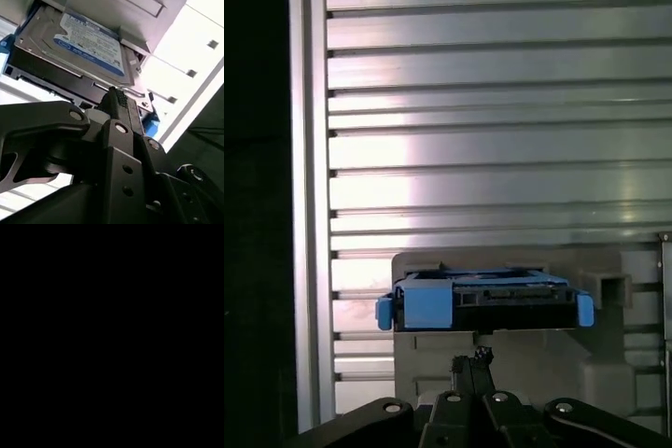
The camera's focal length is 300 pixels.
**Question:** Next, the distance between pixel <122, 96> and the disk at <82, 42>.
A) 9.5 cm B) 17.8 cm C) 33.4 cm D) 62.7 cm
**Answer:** A)

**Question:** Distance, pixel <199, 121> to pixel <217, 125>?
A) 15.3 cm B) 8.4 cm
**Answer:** B)

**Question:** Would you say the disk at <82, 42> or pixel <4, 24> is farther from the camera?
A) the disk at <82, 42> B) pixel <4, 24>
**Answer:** B)

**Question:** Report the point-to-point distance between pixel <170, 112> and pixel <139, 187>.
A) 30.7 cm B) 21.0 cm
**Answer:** A)

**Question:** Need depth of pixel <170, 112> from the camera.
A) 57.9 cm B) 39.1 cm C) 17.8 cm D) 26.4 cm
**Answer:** B)

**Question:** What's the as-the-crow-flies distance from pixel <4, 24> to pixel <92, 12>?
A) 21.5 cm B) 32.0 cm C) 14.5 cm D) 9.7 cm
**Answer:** D)

